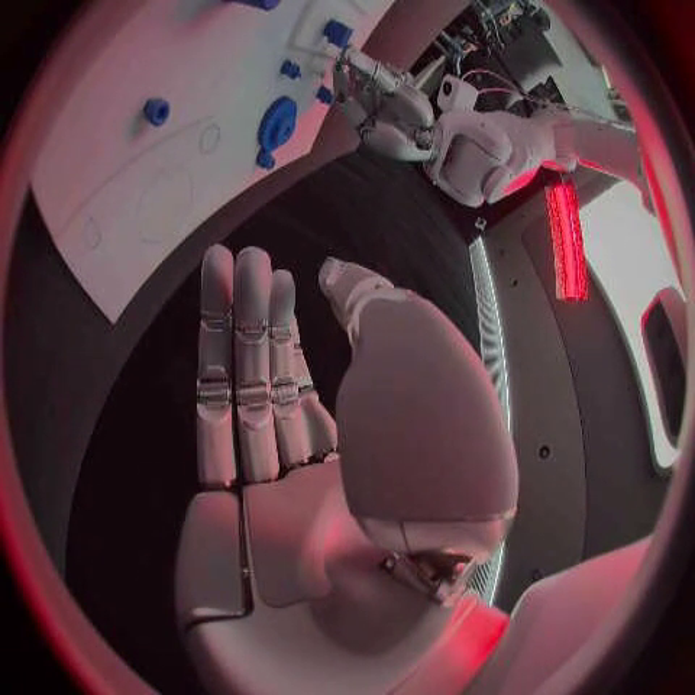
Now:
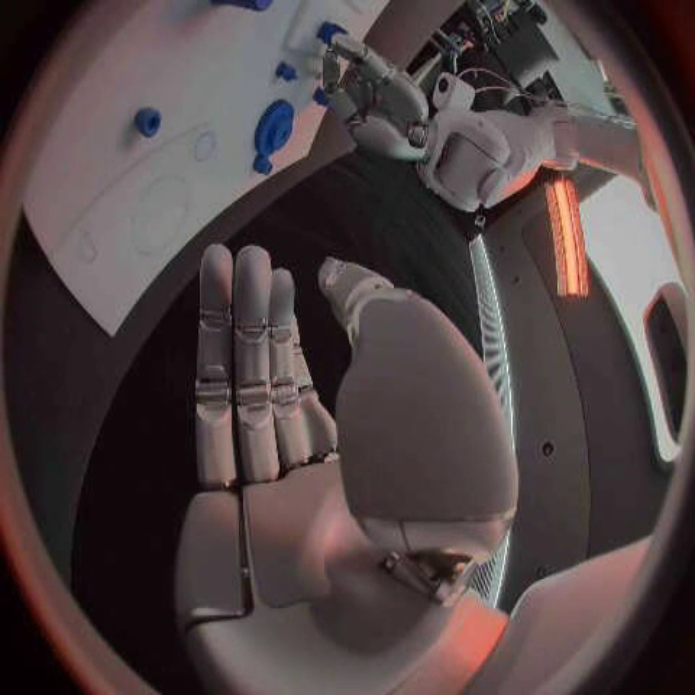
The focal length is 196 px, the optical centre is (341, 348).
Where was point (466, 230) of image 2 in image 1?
[467, 234]
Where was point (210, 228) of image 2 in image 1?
[214, 219]
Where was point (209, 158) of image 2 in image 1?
[215, 150]
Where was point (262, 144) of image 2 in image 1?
[266, 139]
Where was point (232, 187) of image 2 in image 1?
[236, 180]
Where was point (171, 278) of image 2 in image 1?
[174, 268]
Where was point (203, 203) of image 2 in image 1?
[207, 194]
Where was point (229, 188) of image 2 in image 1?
[233, 181]
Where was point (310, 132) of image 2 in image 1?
[313, 130]
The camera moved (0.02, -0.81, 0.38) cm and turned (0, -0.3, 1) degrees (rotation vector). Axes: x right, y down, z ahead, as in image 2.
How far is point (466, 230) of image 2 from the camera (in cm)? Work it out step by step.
Match in image 1: (467, 234)
Lens distortion: too large to triangulate
Depth ≈ 221.6 cm
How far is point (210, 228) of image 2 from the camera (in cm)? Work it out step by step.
Match in image 1: (214, 219)
Lens distortion: too large to triangulate
Depth ≈ 21.7 cm
